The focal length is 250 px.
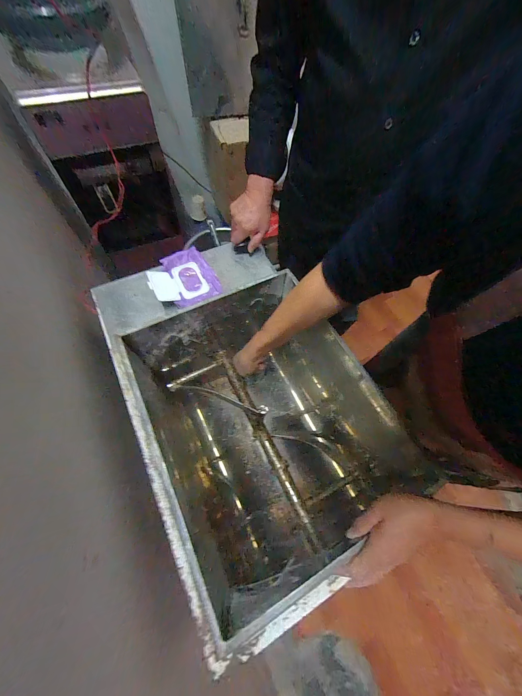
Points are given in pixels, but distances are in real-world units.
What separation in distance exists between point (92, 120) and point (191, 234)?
0.525 metres

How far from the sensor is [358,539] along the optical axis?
13.80 inches

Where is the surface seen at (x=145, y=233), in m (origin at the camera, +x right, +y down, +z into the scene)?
(-0.477, -0.476, 1.043)

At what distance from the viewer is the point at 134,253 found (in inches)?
41.14

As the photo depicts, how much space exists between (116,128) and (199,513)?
1041 millimetres

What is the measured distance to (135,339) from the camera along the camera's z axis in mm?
489

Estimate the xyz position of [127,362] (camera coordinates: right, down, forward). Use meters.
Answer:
(-0.231, 0.025, 0.437)

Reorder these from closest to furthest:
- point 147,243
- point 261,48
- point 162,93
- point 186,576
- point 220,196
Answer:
point 186,576 → point 261,48 → point 162,93 → point 147,243 → point 220,196

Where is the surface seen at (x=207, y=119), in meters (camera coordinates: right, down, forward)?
(-0.184, -0.792, 0.874)

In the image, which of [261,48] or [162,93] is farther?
[162,93]

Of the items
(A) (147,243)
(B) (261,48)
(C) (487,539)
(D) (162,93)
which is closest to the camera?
(C) (487,539)

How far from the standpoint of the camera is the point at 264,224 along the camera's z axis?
1.943ft

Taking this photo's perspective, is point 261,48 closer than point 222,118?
Yes

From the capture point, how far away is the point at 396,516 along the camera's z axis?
334 millimetres

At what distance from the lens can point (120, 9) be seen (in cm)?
62.6

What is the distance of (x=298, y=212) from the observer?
58.9 cm

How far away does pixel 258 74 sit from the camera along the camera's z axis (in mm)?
508

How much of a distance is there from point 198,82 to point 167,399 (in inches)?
37.07

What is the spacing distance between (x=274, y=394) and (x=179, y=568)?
507mm

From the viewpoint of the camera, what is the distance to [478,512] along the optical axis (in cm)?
31.4

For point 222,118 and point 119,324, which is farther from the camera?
point 222,118

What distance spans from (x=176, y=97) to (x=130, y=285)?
2.463ft

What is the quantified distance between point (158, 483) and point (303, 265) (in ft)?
1.902
